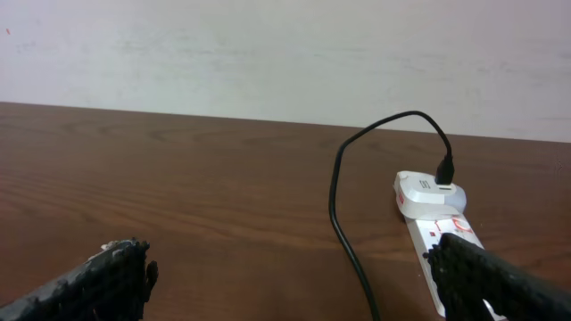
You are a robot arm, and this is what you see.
The separation between the fingertips and the white adapter seen at x=431, y=203 measures 285 mm.
